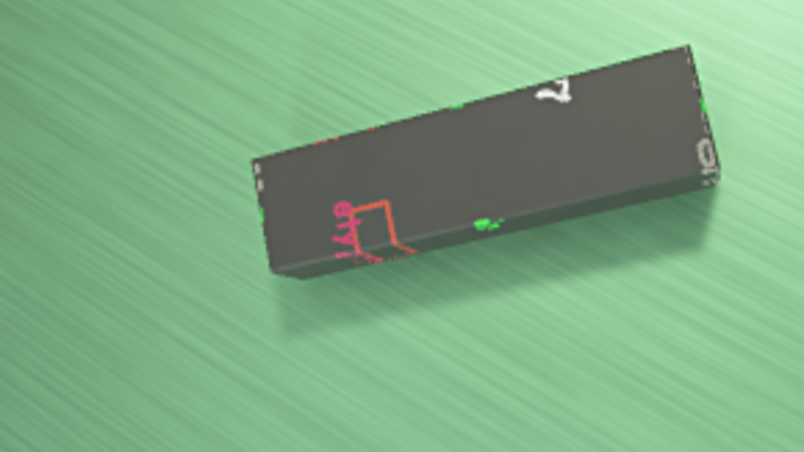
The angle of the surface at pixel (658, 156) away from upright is 90°.
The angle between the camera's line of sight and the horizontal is 74°.
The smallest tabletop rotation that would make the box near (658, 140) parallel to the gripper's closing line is 10°.
